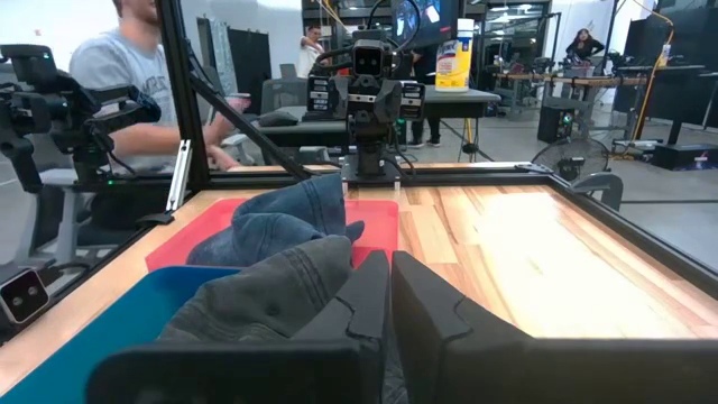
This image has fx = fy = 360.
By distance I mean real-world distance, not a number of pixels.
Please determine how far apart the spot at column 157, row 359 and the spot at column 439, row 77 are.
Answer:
about 1232mm
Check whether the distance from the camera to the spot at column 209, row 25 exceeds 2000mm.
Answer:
yes
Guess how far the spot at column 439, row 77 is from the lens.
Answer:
about 1158mm
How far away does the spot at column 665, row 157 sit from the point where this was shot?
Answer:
about 3482mm
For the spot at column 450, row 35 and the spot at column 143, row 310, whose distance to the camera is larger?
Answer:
the spot at column 450, row 35
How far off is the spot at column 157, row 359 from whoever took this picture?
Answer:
about 34mm
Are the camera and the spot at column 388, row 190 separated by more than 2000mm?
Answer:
no
